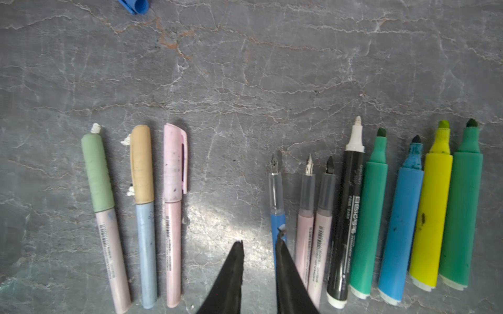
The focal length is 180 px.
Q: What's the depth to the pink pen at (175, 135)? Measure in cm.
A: 13.9
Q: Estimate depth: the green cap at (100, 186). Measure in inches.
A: 5.6
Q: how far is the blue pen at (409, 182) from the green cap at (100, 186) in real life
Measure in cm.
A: 23.9
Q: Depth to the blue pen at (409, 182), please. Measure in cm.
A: 13.4
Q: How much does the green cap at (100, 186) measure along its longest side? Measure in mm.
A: 58
